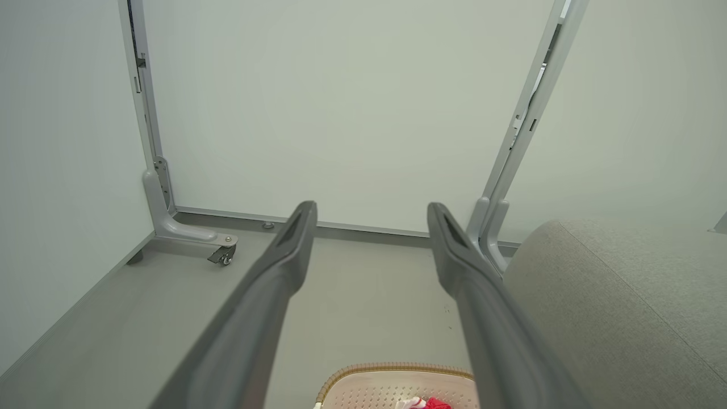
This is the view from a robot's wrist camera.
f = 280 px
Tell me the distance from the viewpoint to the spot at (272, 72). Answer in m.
0.683 m
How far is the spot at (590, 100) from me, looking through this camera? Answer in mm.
753 mm
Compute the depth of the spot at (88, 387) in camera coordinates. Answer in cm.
47.1 cm
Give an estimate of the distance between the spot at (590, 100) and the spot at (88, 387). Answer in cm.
132.4 cm
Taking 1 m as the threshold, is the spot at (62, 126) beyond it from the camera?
No
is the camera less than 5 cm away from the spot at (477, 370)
No
